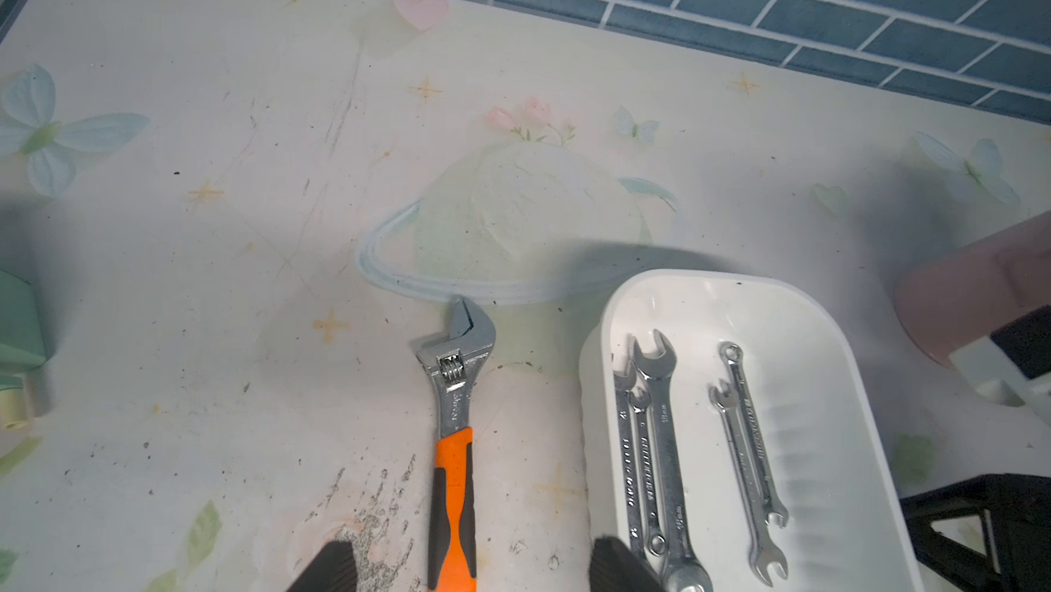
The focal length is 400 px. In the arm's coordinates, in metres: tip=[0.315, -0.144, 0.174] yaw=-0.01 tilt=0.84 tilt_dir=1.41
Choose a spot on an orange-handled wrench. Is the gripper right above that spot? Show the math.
Orange-handled wrench: at (453, 491)
Spot straight below the gripper: (429, 501)
Offset right in the image ≈ 0.014 m
Offset up in the image ≈ 0.005 m
Image right, in the arm's axes = (cos(yaw), sin(yaw)) = (cos(-0.01), sin(-0.01)) = (1.000, -0.010)
Image up, in the arm's axes = (-sin(yaw), cos(yaw)) = (0.010, 1.000)
Move = offset right × image right + offset up × image up = 0.014 × (1.000, -0.010) + 0.005 × (0.010, 1.000) = (0.014, 0.005) m
Target = tip + move = (0.315, -0.144) + (0.014, 0.005) = (0.329, -0.139) m
Distance to move = √(0.014² + 0.005²) = 0.015 m
Lined up (within 0.02 m)? 0.015 < 0.02, so yes
